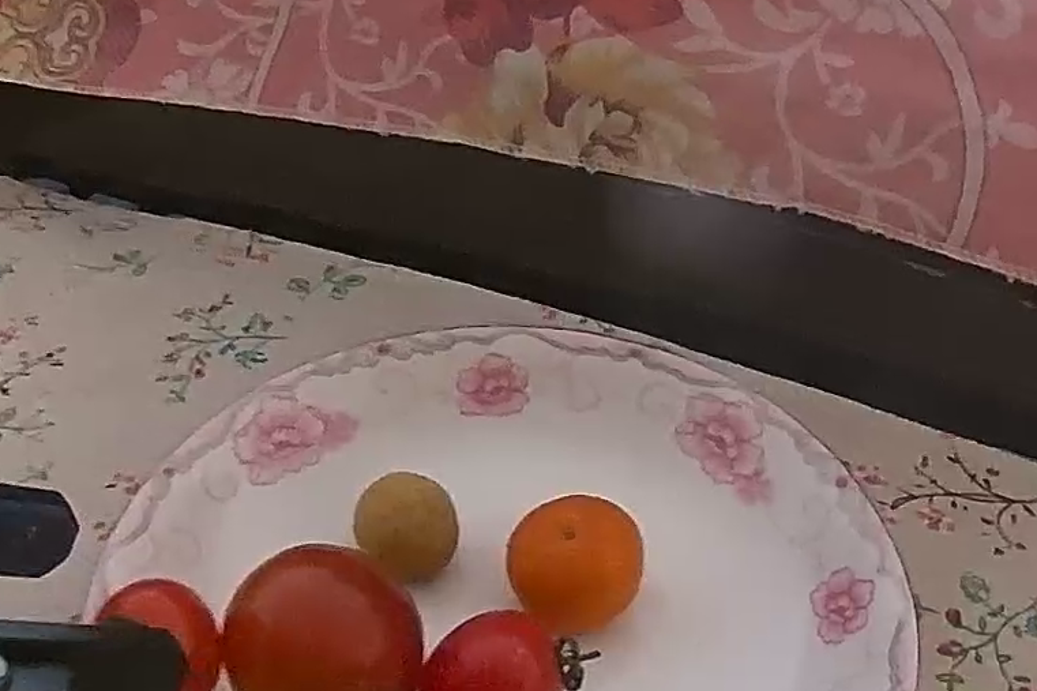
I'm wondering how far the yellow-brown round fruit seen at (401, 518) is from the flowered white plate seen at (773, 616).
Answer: 9 cm
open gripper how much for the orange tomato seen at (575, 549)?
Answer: 3 cm
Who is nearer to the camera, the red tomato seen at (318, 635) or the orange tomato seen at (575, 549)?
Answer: the red tomato
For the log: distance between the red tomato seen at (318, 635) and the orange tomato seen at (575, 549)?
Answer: 6 cm
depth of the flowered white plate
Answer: 24 cm
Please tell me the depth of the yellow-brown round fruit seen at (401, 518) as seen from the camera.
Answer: 24 cm
